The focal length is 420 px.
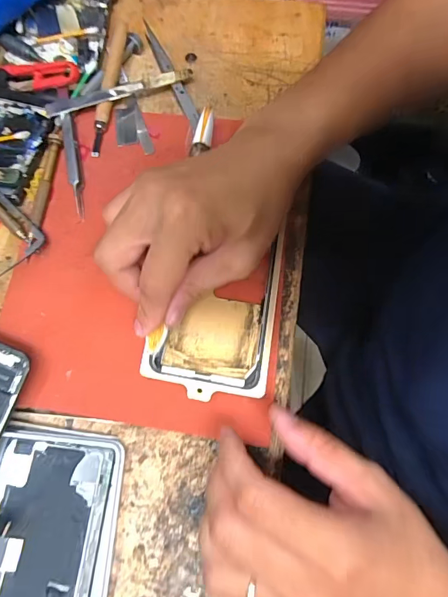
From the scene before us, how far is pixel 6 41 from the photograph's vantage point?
1.140 ft

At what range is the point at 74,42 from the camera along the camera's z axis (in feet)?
1.196

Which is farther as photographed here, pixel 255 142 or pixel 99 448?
pixel 99 448

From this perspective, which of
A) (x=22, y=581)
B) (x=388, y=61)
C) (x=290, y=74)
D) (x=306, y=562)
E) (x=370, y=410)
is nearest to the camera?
(x=306, y=562)

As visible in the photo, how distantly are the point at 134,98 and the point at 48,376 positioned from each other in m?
0.242

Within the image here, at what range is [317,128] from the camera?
0.253m

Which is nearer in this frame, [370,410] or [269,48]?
[269,48]

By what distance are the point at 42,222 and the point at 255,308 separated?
177 millimetres

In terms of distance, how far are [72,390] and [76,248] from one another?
108 millimetres

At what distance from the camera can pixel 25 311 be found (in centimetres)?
29.2

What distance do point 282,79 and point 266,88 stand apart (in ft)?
0.055

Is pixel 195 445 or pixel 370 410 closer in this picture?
pixel 195 445

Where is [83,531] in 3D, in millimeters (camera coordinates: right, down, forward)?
(-87, 141, 250)

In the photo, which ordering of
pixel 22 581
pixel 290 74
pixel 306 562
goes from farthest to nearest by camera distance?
pixel 290 74 > pixel 22 581 > pixel 306 562

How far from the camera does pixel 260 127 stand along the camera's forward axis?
25.5 cm

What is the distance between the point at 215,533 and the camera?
0.218 m

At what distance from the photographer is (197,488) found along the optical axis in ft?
0.903

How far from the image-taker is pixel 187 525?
269 mm

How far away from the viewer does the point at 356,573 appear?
204 millimetres

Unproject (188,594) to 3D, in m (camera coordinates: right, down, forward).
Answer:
(-0.024, 0.179, 0.259)

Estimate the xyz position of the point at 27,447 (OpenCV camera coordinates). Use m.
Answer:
(-0.132, 0.098, 0.266)

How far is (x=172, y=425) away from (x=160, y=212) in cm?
14.6

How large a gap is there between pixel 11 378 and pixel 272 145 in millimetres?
220
